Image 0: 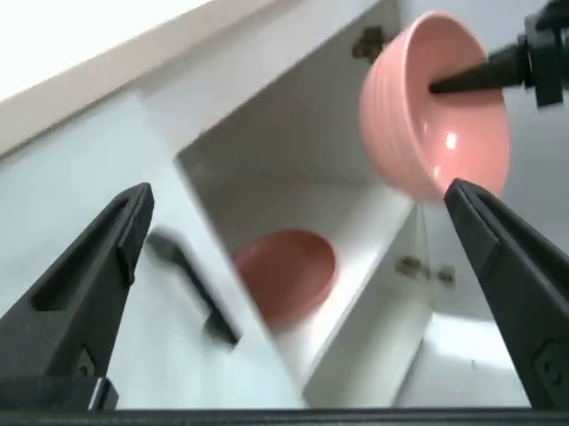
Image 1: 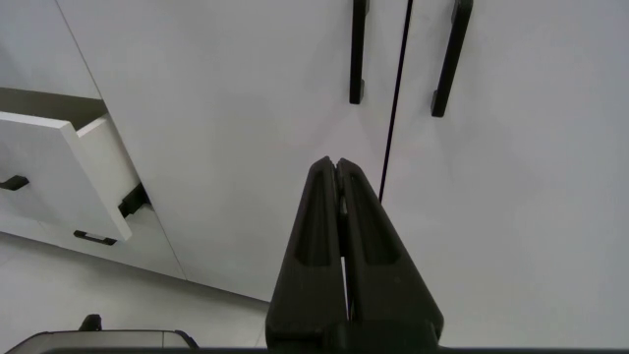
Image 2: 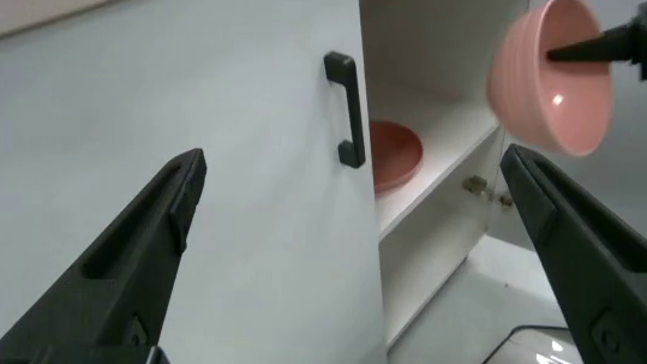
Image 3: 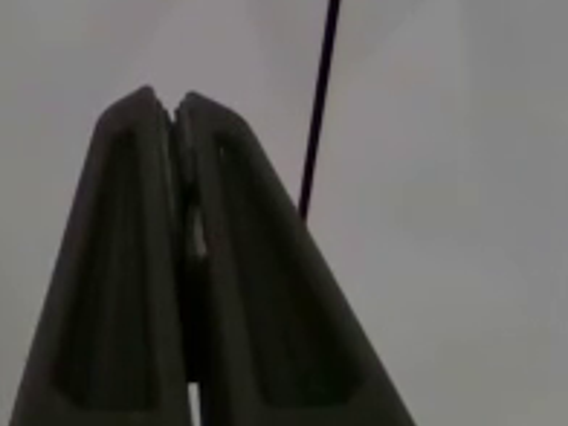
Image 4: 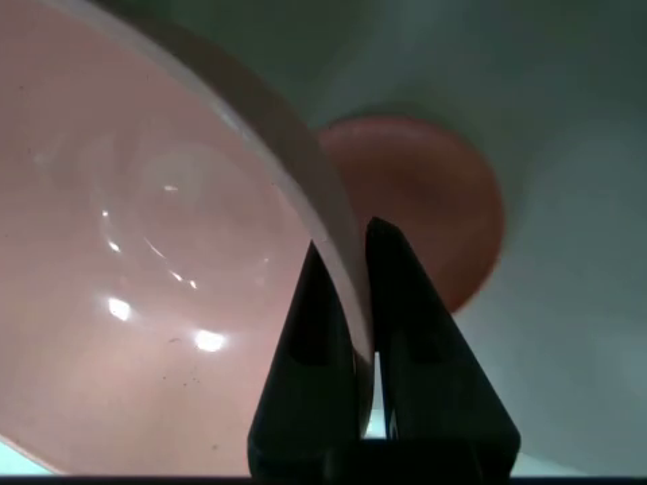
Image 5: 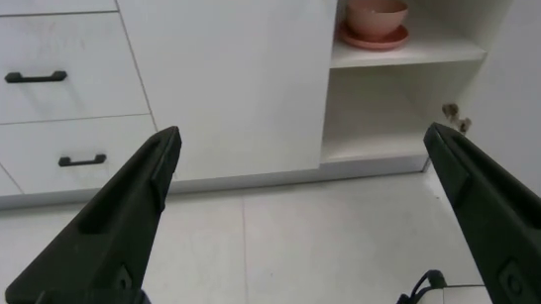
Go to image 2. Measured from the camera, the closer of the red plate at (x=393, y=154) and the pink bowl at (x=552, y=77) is the pink bowl.
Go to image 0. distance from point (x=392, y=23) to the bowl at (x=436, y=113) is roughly 18.1cm
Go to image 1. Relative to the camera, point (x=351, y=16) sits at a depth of 27.2cm.
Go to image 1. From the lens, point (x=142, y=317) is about 75.2cm away.
